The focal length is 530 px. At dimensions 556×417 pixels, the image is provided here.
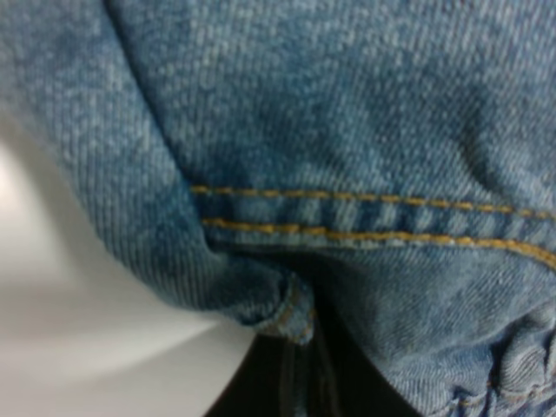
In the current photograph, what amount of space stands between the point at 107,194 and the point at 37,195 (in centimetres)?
1.2

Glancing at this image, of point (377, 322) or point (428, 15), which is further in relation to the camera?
point (377, 322)

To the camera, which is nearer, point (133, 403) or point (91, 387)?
point (91, 387)

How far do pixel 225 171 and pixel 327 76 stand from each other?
2.6cm

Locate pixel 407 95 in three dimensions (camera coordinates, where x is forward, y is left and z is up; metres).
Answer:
(0.098, -0.024, 0.021)

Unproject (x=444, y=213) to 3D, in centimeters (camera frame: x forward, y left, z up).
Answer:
(10.5, -3.2, -0.1)

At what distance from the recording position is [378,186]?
0.102 metres

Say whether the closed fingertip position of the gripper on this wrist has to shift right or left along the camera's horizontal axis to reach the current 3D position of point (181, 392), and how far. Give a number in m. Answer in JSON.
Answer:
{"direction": "left", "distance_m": 0.025}

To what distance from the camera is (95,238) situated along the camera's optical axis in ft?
0.331

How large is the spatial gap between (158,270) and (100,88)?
0.034 metres

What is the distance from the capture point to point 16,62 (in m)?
0.086

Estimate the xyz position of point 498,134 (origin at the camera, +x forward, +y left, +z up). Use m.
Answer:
(0.101, -0.041, 0.014)

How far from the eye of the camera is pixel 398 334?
0.114 m

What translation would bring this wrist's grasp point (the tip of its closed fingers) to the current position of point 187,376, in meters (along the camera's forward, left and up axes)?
(0.000, 0.023, -0.008)

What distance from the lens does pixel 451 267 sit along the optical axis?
4.21 inches

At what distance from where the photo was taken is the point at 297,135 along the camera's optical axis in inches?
3.93

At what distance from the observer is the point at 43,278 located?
0.099 metres

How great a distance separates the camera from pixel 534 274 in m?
0.112

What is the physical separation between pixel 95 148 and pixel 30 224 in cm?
1.8

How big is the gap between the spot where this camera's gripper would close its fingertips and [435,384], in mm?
39

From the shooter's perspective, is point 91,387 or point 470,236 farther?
point 470,236

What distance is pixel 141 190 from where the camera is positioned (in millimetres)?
96

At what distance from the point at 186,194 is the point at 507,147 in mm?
62
